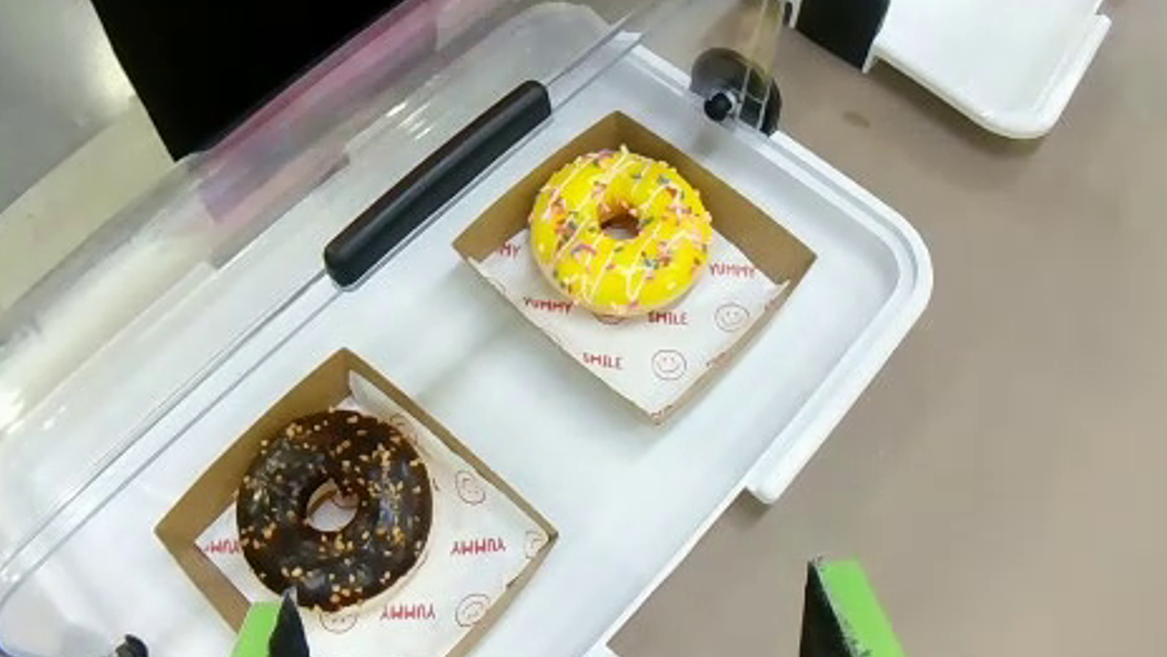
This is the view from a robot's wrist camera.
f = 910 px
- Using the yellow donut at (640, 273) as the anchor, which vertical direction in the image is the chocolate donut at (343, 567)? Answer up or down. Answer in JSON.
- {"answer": "down"}
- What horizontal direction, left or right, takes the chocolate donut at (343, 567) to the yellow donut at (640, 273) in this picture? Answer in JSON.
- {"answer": "right"}
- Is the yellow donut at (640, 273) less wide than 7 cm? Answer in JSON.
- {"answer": false}
